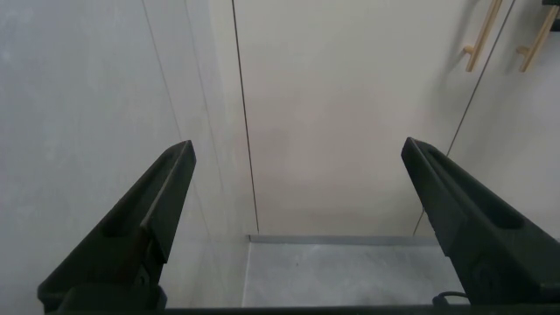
Which is the more faraway one, the spot at pixel (x=140, y=37) or the spot at pixel (x=193, y=99)?
Answer:
spot at pixel (x=193, y=99)
The spot at pixel (x=514, y=21) vs the spot at pixel (x=294, y=298): is the first one nearer the camera? (Y/N)
Answer:
Y
Is the spot at pixel (x=242, y=58) in excess of 900 mm from the lens? (Y/N)
Answer:
N
What distance is there between the spot at pixel (x=514, y=21) and the spot at pixel (x=294, y=298) (millimetres)? No need to be exact. Just the number.
Answer:
704
Tell me the distance from the viewpoint to the spot at pixel (x=343, y=146). [millimetres] No need to be exact. Just the number.
Answer:
549
